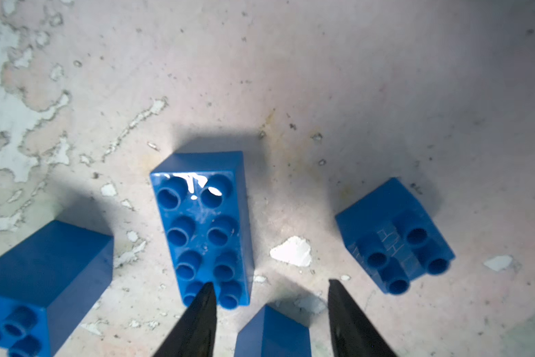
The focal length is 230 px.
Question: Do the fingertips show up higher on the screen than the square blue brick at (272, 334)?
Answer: yes

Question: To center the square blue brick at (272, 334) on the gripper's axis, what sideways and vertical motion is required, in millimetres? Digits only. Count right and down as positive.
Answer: (3, 41)

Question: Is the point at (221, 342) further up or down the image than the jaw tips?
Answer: down

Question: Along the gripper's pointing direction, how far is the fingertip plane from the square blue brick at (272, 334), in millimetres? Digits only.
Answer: 6

